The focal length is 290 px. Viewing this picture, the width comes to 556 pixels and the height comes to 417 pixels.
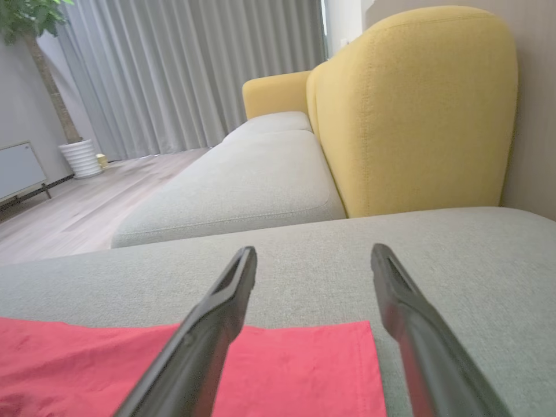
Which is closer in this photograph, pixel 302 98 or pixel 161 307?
pixel 161 307

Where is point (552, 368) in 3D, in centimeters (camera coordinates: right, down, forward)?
(20.1, 11.6, 17.3)

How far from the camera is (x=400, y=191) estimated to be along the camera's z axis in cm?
54.8

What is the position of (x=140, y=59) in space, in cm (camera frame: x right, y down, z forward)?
(-159.0, -173.1, 361.3)

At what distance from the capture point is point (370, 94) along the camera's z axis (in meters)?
0.502

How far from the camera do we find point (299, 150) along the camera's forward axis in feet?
3.581

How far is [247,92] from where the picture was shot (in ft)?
9.397

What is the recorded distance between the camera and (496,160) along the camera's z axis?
513 millimetres

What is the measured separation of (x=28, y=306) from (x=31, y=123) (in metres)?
3.484

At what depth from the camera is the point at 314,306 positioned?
0.275 meters

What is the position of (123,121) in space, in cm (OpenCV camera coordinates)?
(-193.3, -108.3, 389.4)

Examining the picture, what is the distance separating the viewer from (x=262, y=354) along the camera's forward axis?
0.733ft

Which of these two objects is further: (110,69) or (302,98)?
(110,69)

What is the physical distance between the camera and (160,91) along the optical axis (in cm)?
372.4

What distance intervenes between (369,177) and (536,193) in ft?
1.016

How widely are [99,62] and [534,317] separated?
449.6cm

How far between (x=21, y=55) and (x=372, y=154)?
3.882 m

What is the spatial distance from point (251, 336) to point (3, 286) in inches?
17.87

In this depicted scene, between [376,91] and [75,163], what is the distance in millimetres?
3641

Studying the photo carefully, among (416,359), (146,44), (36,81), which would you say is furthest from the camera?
(146,44)

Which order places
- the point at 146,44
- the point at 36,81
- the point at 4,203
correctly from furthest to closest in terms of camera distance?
the point at 146,44 > the point at 36,81 > the point at 4,203

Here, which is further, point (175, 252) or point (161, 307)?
point (175, 252)

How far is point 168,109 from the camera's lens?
150.00 inches
